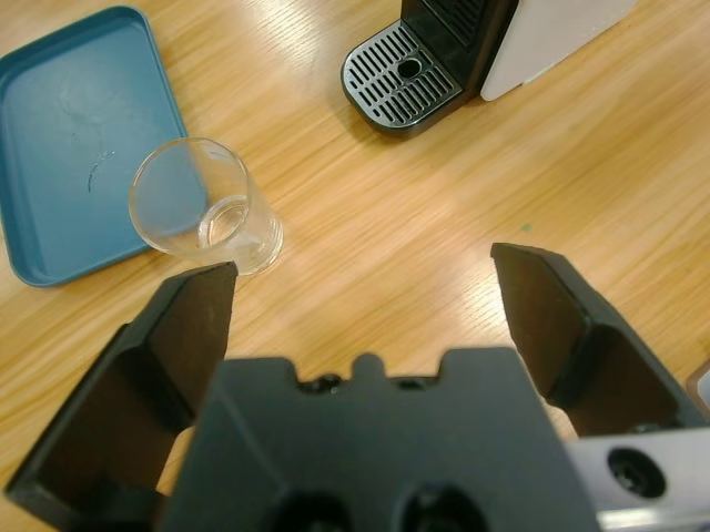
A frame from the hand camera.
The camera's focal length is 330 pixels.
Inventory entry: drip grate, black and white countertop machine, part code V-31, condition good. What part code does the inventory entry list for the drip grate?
The part code listed is V-31.
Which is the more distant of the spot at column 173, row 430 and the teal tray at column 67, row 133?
the teal tray at column 67, row 133
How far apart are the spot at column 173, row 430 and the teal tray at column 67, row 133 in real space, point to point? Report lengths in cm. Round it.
34 centimeters
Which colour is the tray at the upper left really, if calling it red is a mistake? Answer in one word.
Blue
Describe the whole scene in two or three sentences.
A dark robot gripper with two open jaws reaches over a light wooden table. A clear drinking glass stands beside a blue tray on the left, and a black and white machine with a slotted metal drip grate sits at the top. Part of another object shows at the right edge.
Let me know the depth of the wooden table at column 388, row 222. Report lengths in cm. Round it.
27 centimeters
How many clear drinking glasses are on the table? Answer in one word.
One
